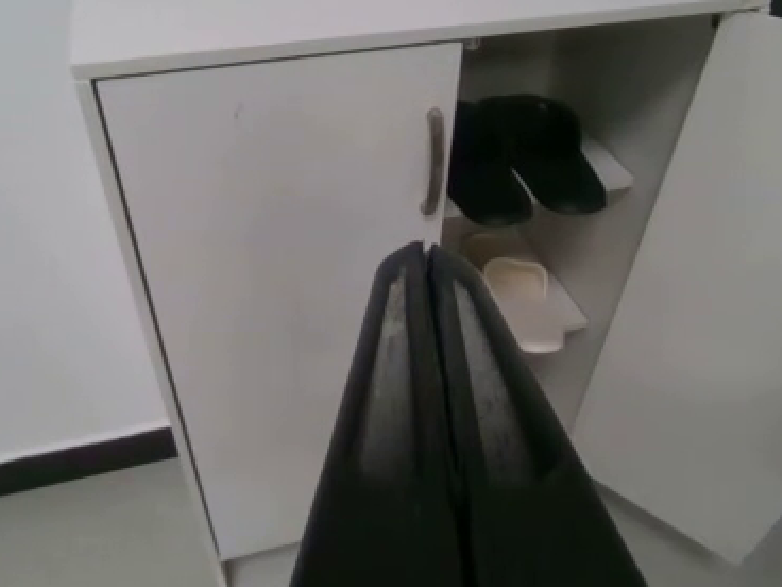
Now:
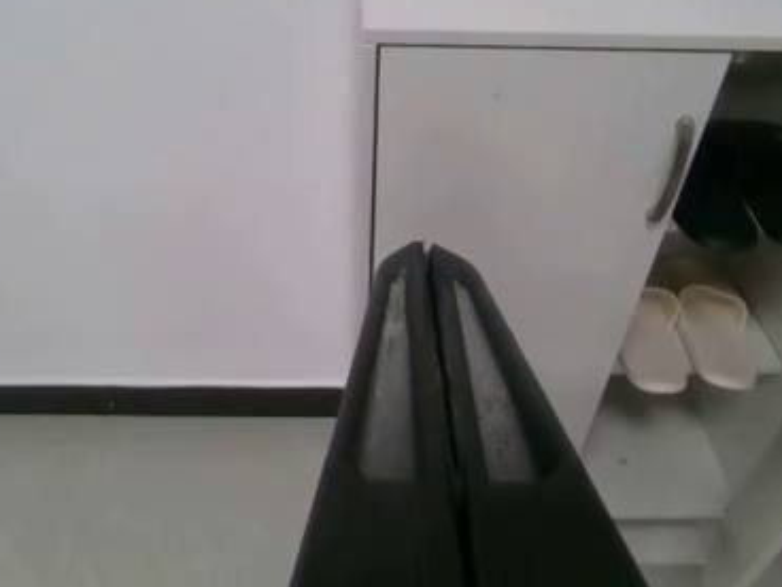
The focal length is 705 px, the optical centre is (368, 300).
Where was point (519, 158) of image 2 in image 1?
[278, 174]
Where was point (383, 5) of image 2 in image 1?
[99, 34]
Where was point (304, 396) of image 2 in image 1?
[140, 443]
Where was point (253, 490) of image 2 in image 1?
[101, 556]
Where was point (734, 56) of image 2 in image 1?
[465, 44]
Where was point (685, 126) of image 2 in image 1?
[435, 118]
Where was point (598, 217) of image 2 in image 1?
[374, 219]
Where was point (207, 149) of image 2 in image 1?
out of view
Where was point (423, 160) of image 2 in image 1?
[176, 193]
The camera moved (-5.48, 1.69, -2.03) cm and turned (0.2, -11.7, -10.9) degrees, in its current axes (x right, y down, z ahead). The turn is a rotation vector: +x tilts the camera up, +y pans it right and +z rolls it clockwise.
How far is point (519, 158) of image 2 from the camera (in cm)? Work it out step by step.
Same point in image 1: (278, 174)
Lens distortion: small
Without the rotation = (278, 174) rotated by (-0.2, 11.7, 10.9) degrees = (447, 176)
Parallax in x = 447 − 519 = -72 px
Pixels from centre = 447 − 368 = 79 px
Depth = (focal length × move right − pixels from centre × move ahead) ÷ parallax = (705 × (-5.48) − 79 × (-2.03)) ÷ (-72) = (-3863.4 − (-160.37)) ÷ (-72) = -3703.03 ÷ (-72) = 51.4 cm
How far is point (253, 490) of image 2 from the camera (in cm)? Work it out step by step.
Same point in image 1: (101, 556)
Lens distortion: small
Without the rotation = (101, 556) rotated by (-0.2, 11.7, 10.9) degrees = (214, 505)
Parallax in x = 214 − 253 = -39 px
Pixels from centre = 214 − 368 = -154 px
Depth = (focal length × move right − pixels from centre × move ahead) ÷ parallax = (705 × (-5.48) − (-154) × (-2.03)) ÷ (-39) = (-3863.4 − 312.62) ÷ (-39) = -4176.02 ÷ (-39) = 107.1 cm
